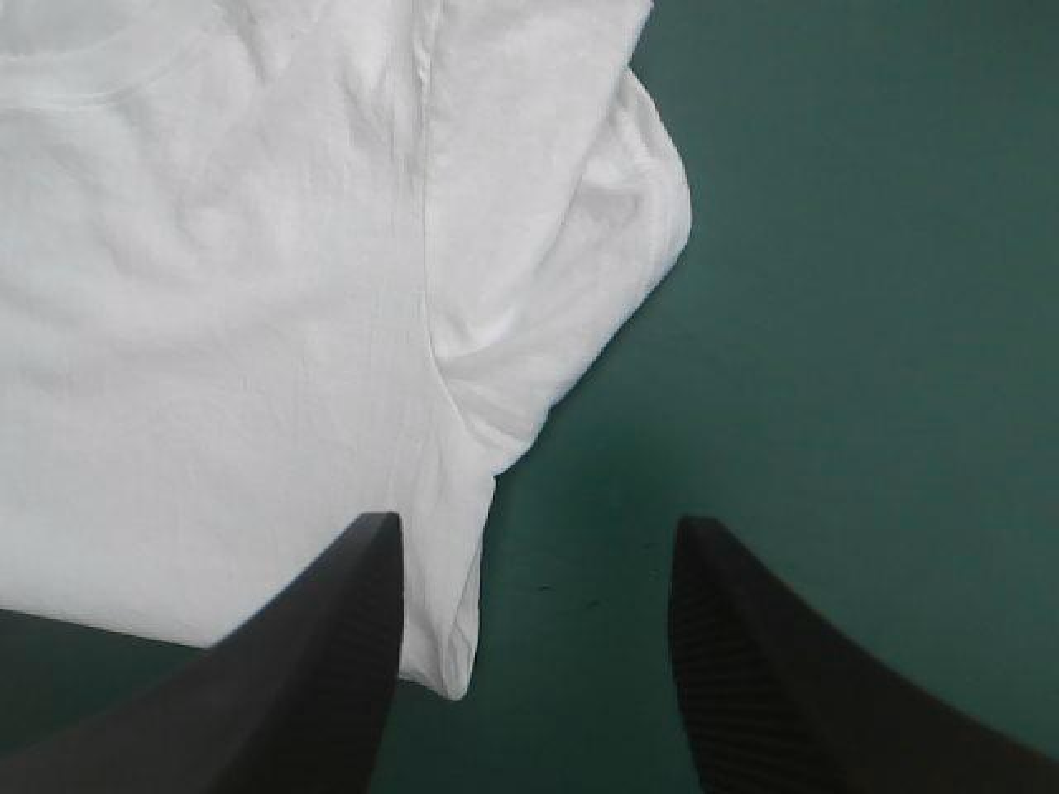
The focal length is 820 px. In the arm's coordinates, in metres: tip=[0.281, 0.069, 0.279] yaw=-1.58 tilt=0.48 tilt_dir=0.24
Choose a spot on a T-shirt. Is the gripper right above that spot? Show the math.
T-shirt: pixel (249, 247)
Spot straight below the gripper: (590, 492)
Gap right in the picture ≈ -0.139 m
Gap up in the picture ≈ 0.095 m
Picture right, in the arm's axes = (cos(yaw), sin(yaw)) = (cos(-1.58), sin(-1.58)) = (-0.009, -1.000)
Picture up, in the arm's axes = (-sin(yaw), cos(yaw)) = (1.000, -0.009)
Move = gap right × picture right + gap up × picture up = -0.139 × (-0.009, -1.000) + 0.095 × (1.000, -0.009) = (0.096, 0.138) m
Goal = tip + move = (0.281, 0.069) + (0.096, 0.138) = (0.377, 0.207) m
Distance to move = √(0.096² + 0.138²) = 0.168 m
Lined up (within 0.02 m)? 0.168 ≥ 0.02, so no
